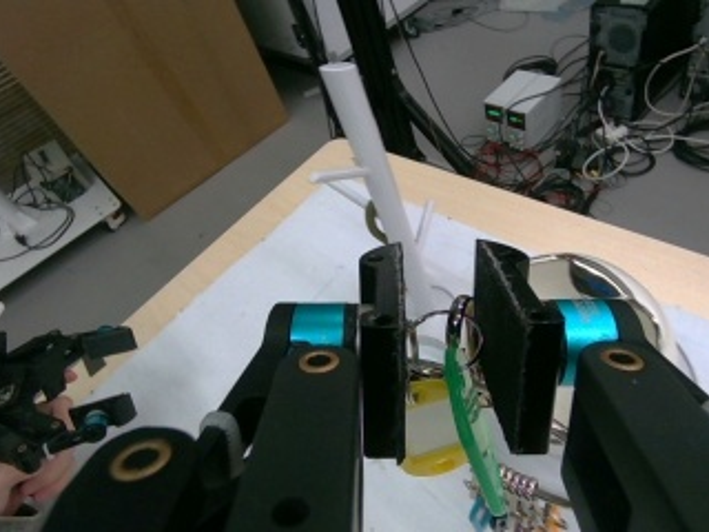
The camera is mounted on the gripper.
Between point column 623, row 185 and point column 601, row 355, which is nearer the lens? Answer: point column 601, row 355
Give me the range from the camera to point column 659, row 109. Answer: around 148 centimeters
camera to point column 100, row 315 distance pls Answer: around 165 centimeters
